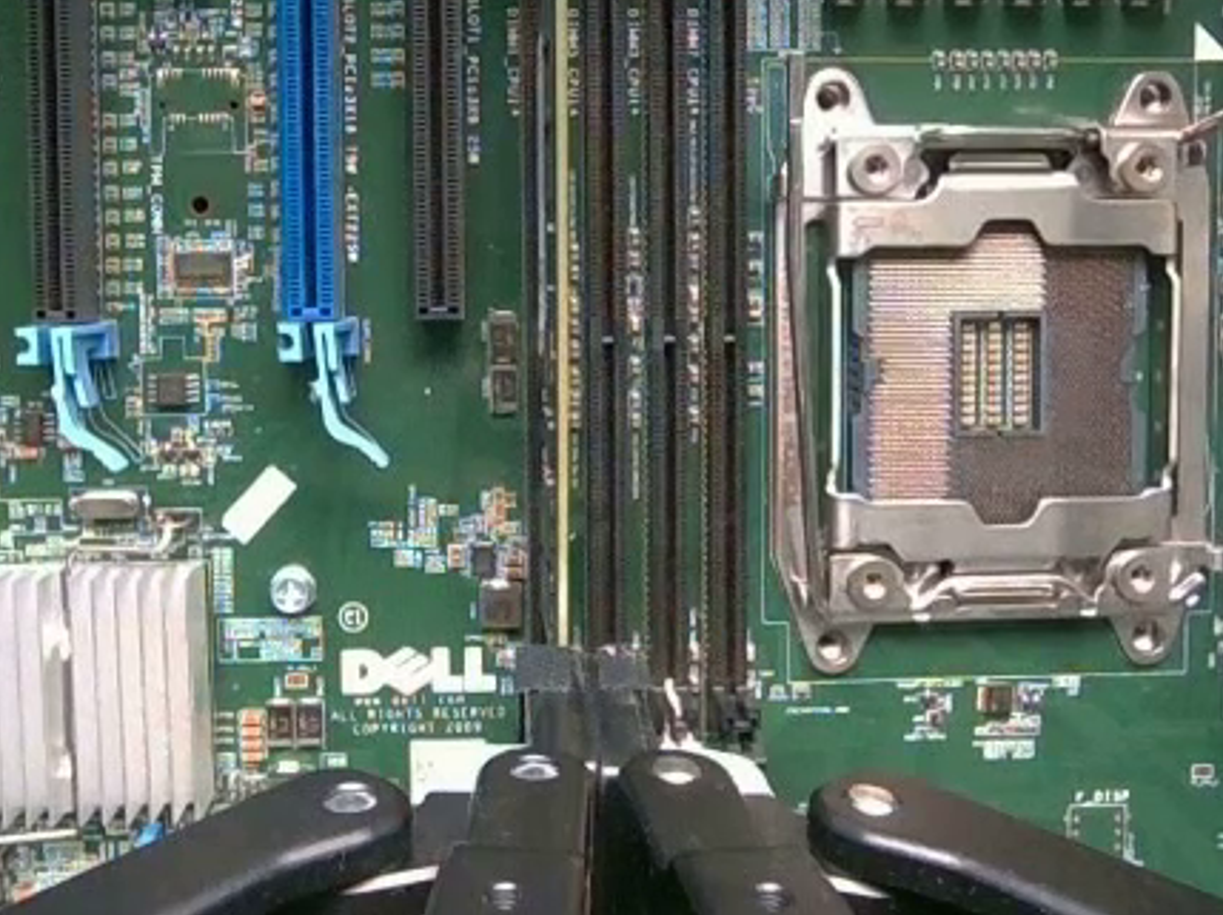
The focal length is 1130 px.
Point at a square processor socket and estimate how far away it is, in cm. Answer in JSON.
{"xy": [993, 292], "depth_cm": 19.2}
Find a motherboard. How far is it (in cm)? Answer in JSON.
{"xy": [531, 143], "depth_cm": 19.0}
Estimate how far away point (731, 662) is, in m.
0.193
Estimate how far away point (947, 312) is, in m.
0.192
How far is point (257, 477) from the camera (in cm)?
19.2
